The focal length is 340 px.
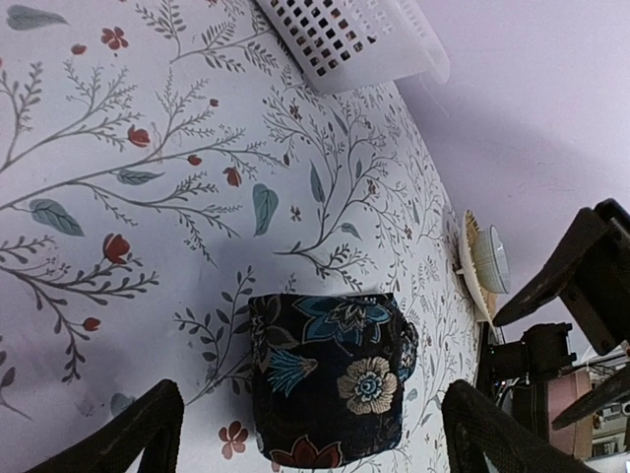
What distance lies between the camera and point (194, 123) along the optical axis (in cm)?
16.2

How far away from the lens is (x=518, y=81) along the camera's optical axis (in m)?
0.479

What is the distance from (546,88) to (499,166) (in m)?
0.176

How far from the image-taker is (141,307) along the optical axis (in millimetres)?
115

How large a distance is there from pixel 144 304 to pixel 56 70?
10.8cm

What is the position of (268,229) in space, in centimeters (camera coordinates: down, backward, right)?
(-0.1, -18.4, -2.4)

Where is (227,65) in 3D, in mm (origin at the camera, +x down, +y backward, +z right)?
(-109, -197, -55)

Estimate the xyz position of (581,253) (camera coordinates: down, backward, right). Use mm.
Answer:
(11, -129, 133)

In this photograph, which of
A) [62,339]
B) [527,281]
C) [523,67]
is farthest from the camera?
[527,281]

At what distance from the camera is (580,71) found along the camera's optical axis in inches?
16.26

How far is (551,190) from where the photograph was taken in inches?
20.70

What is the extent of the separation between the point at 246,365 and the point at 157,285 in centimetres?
5.5

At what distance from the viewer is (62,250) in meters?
0.096

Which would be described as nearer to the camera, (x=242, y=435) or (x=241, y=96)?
(x=242, y=435)

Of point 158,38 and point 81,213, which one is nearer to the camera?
point 81,213

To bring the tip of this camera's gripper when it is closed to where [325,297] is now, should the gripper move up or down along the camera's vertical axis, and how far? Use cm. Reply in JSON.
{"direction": "up", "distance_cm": 2.7}

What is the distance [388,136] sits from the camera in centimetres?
39.8

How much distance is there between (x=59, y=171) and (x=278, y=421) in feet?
0.407

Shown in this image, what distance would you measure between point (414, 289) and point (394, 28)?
236 mm

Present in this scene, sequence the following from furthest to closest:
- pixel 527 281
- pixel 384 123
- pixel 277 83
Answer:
pixel 527 281, pixel 384 123, pixel 277 83

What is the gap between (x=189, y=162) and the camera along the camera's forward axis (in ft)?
0.503

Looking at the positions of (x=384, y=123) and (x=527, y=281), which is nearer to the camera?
(x=384, y=123)

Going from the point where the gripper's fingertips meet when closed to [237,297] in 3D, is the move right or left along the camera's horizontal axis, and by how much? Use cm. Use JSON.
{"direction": "left", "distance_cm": 3.5}

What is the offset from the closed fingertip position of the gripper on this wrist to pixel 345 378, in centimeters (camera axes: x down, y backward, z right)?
(0.1, -2.0, 1.2)

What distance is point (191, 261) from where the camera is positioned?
140 millimetres

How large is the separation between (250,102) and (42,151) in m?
0.136

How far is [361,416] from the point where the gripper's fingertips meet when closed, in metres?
0.028
